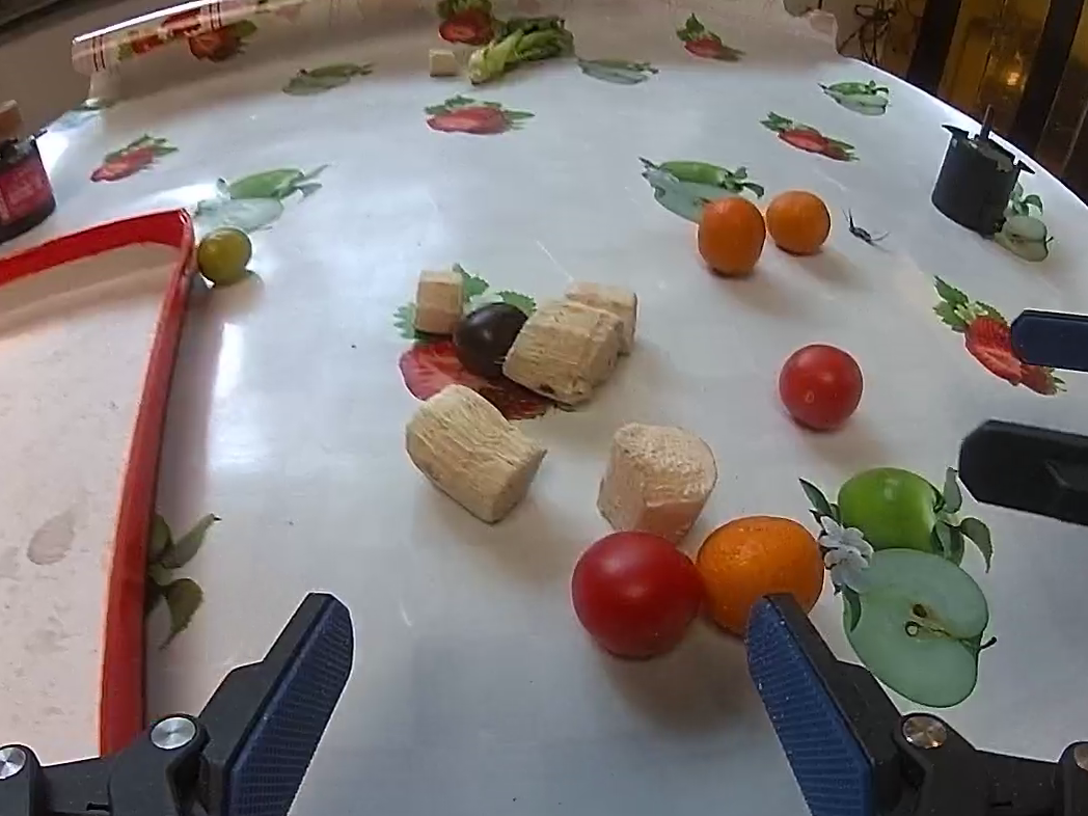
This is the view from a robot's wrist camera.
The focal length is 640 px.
Input: If someone who confuses left with right were asked to point at the object on the right here, which would they point at, the red tomato seen at (637, 595) or the black cup seen at (978, 177)?
(1) the black cup (2) the red tomato
Output: (2) the red tomato
Input: If you stuck a marker halfway between the small green fruit seen at (224, 255) and the orange seen at (759, 570), which side of the marker would the small green fruit seen at (224, 255) be on, right or left?
(1) right (2) left
Output: (2) left
Input: Reading the photo as a north-up map, which of the black cup seen at (978, 177) or the red tomato seen at (637, 595) would you reach first when walking in from its northern edge?
(1) the black cup (2) the red tomato
Output: (1) the black cup
Input: Is it untrue that the dark plum seen at (489, 336) is not left of the orange seen at (759, 570)?
(1) yes (2) no
Output: (1) yes
Input: Which side edge, right or left, would the black cup seen at (978, 177) leave the frame through if it took the longest horizontal path out?
(1) right (2) left
Output: (2) left
Input: In a camera frame with z pointing forward, is the z-offset from the black cup seen at (978, 177) to the dark plum seen at (489, 336) positive or negative?
(1) positive (2) negative
Output: (2) negative
